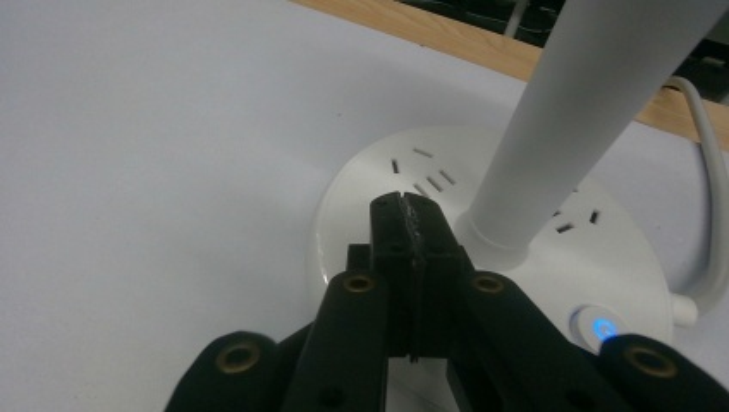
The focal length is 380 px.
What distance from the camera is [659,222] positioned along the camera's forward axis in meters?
0.174

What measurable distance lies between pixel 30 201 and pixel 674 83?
38.7cm

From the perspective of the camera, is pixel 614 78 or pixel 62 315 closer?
pixel 614 78

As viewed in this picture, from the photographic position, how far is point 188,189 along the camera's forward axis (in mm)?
162

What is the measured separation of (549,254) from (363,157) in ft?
0.238

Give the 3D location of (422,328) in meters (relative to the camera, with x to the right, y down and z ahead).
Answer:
(0.012, 0.025, 0.077)

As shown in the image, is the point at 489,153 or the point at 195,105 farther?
the point at 195,105

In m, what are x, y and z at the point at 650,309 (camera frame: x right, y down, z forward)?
(0.087, 0.032, 0.112)

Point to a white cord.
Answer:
(719, 198)

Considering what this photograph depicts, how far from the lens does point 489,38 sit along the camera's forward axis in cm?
31.3

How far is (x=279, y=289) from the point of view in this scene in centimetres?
13.7

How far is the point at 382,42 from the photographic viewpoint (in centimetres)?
25.3

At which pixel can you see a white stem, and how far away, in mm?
[583,103], 72 mm

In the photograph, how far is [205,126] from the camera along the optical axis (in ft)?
0.614

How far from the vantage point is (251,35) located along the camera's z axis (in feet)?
0.803

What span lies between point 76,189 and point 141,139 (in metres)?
0.036

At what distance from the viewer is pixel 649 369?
0.054 meters

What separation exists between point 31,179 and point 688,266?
0.283 m

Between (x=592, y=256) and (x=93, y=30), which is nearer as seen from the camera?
(x=592, y=256)
